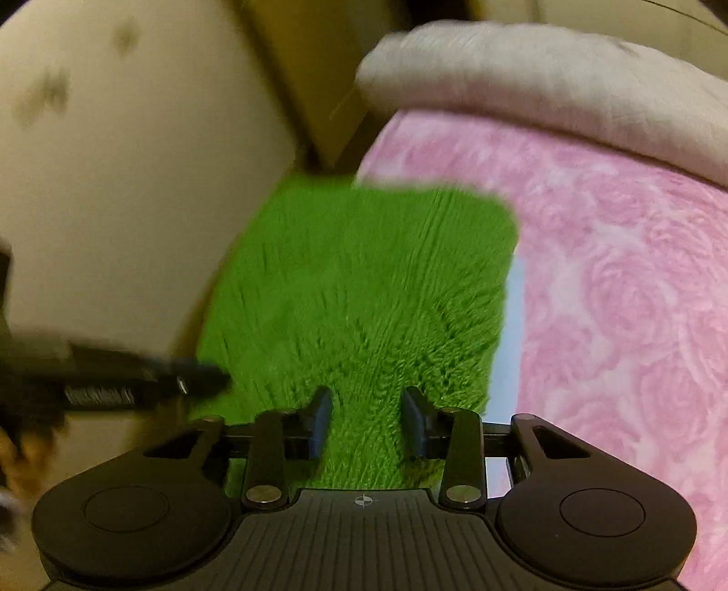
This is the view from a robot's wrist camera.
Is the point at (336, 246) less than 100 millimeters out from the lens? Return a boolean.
False
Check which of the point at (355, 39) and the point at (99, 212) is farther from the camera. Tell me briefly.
I'd go with the point at (355, 39).
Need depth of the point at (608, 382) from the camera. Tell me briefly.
Roughly 261 millimeters.
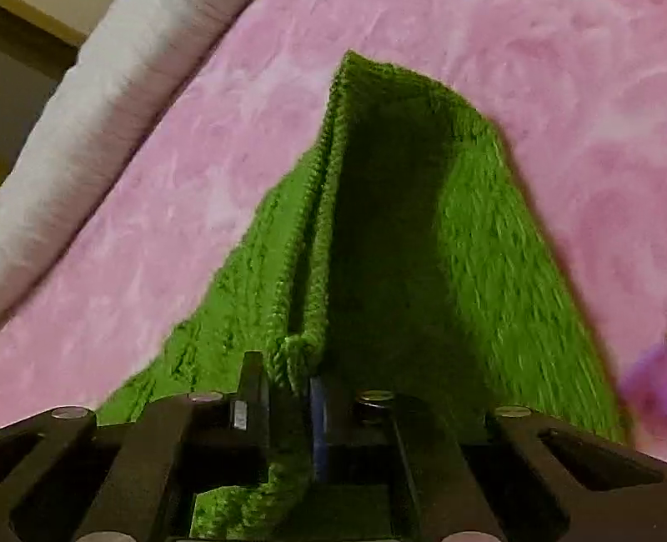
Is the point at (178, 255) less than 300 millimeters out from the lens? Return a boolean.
False
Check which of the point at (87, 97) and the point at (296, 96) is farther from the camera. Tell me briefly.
I'd go with the point at (87, 97).
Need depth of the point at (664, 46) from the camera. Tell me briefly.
Roughly 207 millimeters.
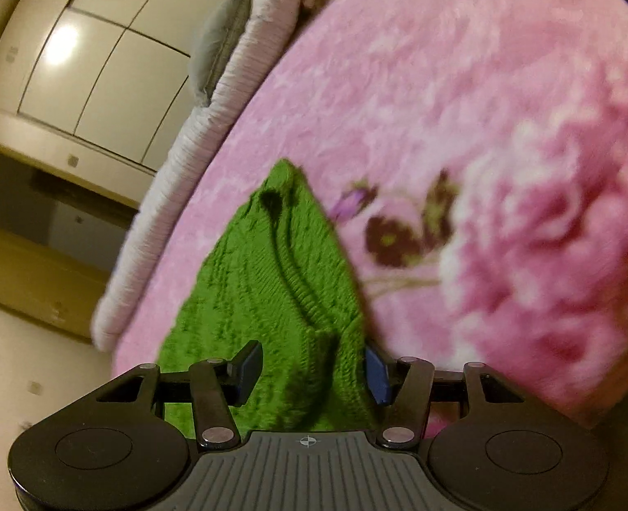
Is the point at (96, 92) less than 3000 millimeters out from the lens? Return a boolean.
True
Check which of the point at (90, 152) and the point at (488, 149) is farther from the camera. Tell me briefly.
I'd go with the point at (90, 152).
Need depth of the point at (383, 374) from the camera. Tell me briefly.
Roughly 93 millimeters.
